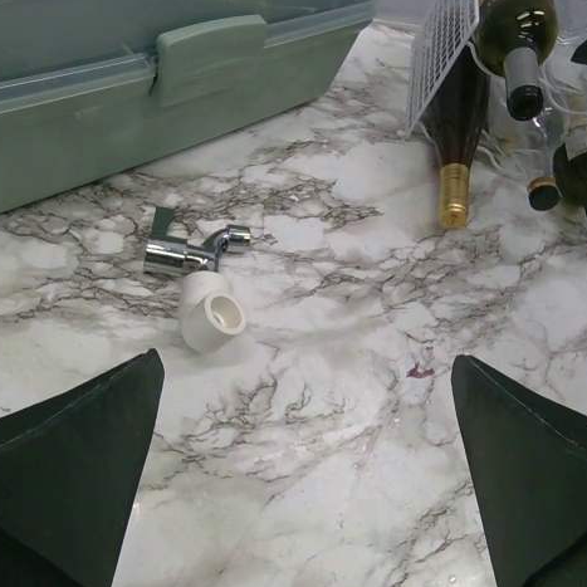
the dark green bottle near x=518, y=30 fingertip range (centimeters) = 43
